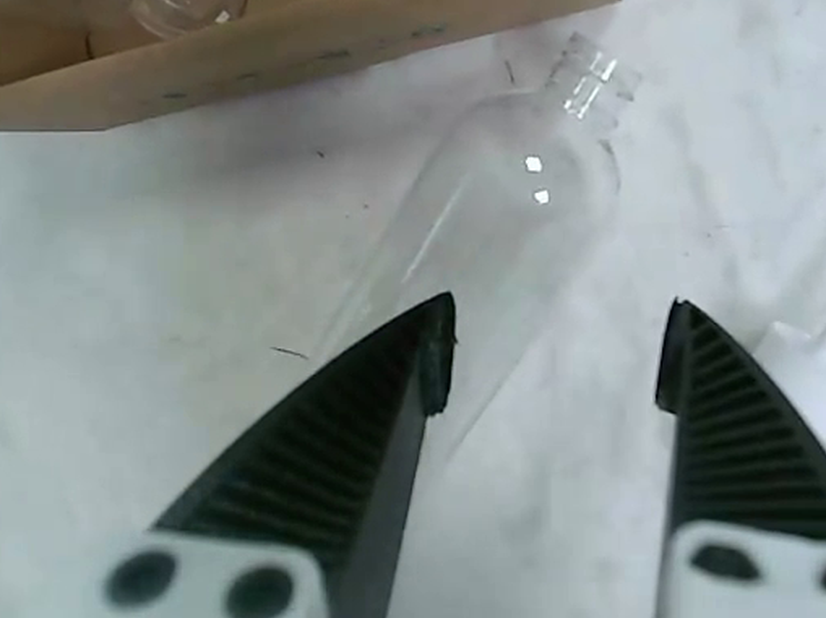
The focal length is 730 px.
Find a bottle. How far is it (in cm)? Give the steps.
Location: (503, 213)
Edges: (411, 190), (562, 290)
Size in pixels = sqrt((562 - 411)^2 + (290 - 190)^2) = 181 px
True size ≈ 4.8 cm
Depth = focal length * true size / size in pixels = 730 * 4.8 / 181 = 19.4 cm
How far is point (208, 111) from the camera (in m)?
0.204
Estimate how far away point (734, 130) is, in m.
0.171
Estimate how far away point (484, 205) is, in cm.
18.7
